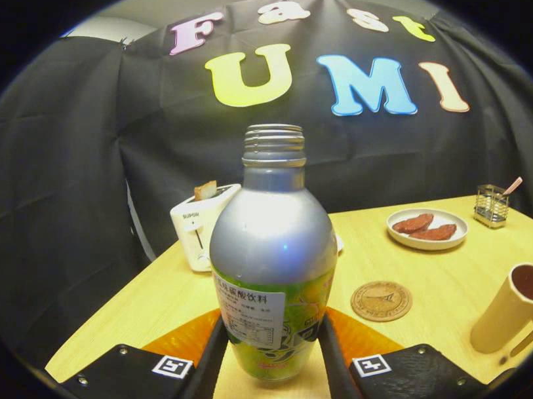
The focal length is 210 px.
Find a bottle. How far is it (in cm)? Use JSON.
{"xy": [273, 256], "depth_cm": 8.2}
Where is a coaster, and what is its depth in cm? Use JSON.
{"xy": [381, 301], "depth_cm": 25.8}
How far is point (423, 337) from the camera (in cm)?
17.8
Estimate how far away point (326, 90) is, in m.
0.555
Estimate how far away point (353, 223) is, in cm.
54.5
